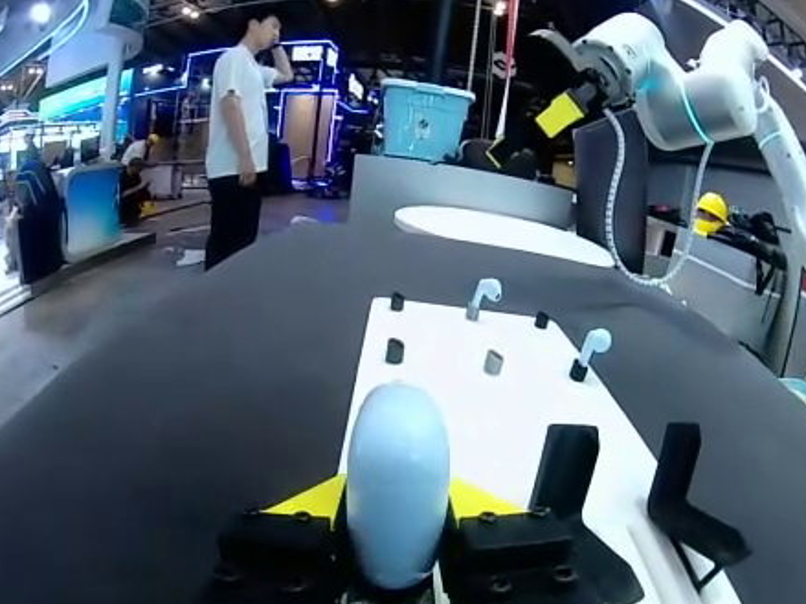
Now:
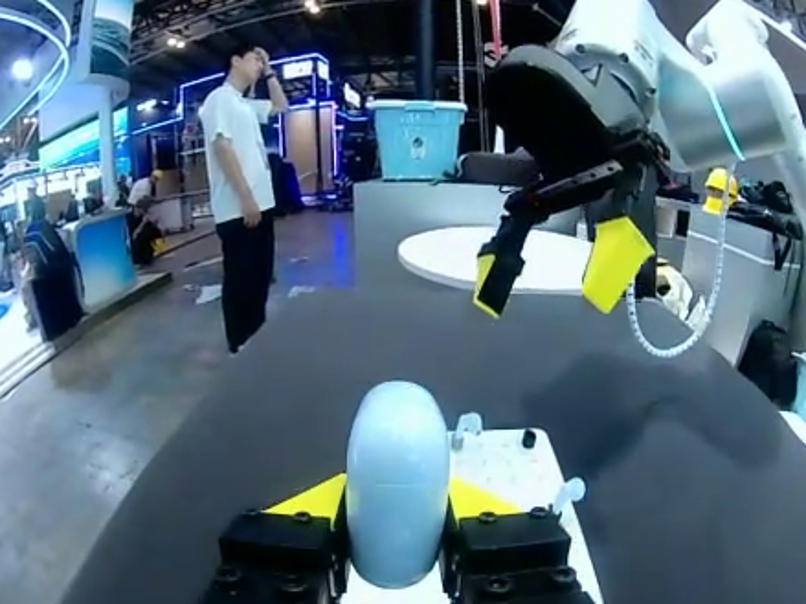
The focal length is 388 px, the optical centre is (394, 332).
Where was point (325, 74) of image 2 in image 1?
[333, 62]
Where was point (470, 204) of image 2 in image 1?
[467, 187]
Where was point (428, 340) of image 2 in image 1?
[434, 261]
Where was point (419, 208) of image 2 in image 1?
[417, 184]
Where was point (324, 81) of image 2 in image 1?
[330, 69]
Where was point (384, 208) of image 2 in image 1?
[383, 180]
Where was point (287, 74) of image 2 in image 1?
[295, 56]
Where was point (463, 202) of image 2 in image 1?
[460, 184]
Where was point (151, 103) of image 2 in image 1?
[157, 68]
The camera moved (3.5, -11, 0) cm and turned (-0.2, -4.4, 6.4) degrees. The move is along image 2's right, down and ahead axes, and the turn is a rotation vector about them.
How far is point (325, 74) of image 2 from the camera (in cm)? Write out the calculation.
In image 1: (333, 62)
Lens distortion: too large to triangulate
Depth ≈ 480.8 cm
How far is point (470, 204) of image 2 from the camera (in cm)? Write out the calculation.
In image 1: (467, 187)
Lens distortion: too large to triangulate
Depth ≈ 127.7 cm
